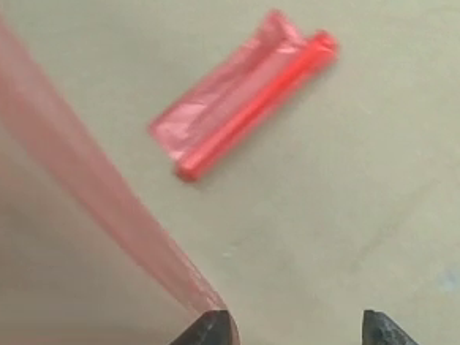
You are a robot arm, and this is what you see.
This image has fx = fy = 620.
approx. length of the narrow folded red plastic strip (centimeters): 11.2
